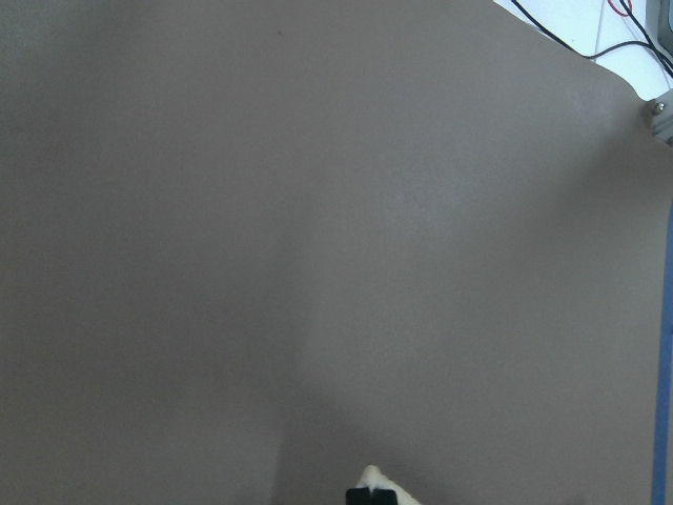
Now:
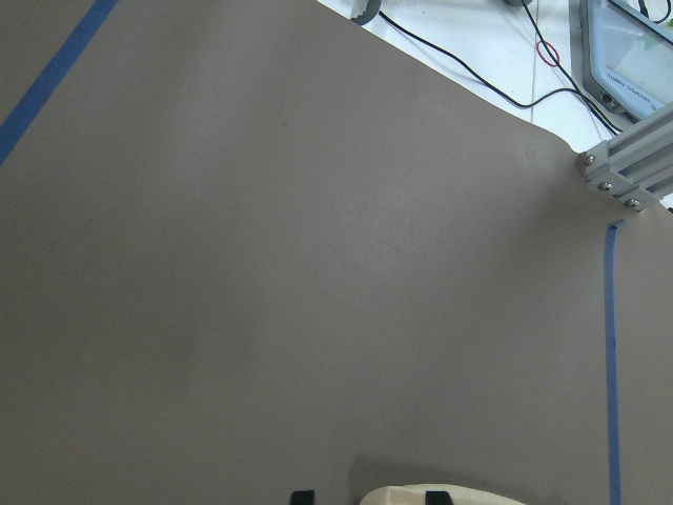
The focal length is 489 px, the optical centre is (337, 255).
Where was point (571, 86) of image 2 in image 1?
[643, 39]
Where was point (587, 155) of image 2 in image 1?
[656, 102]
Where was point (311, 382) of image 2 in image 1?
[279, 338]
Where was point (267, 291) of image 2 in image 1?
[234, 225]
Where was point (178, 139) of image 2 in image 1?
[143, 37]
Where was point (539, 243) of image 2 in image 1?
[588, 201]
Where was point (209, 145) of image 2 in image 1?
[181, 48]
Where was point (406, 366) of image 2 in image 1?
[402, 331]
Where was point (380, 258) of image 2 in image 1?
[382, 199]
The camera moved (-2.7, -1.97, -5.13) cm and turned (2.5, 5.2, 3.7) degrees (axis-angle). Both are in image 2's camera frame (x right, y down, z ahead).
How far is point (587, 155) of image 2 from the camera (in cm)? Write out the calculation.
In image 1: (656, 102)
Lens distortion: small
With the camera's turn undone = (656, 102) rotated by (-2.5, -5.2, -3.7) degrees = (584, 115)
Parallax in y = 115 - 155 = -40 px
Pixels from centre = 115 - 255 = -140 px
Depth = (focal length * move down - pixels from centre * move ahead) / parallax = (489 * (-1.97) - (-140) * (-5.13)) / (-40) = (-963.33 - 718.2) / (-40) = -1681.53 / (-40) = 42.0 cm
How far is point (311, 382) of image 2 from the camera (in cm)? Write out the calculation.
In image 1: (279, 338)
Lens distortion: small
With the camera's turn undone = (279, 338) rotated by (-2.5, -5.2, -3.7) degrees = (239, 367)
Parallax in x = 239 - 311 = -72 px
Pixels from centre = 239 - 337 = -98 px
Depth = (focal length * move right - pixels from centre * move ahead) / parallax = (489 * (-2.7) - (-98) * (-5.13)) / (-72) = (-1320.3 - 502.74) / (-72) = -1823.04 / (-72) = 25.3 cm
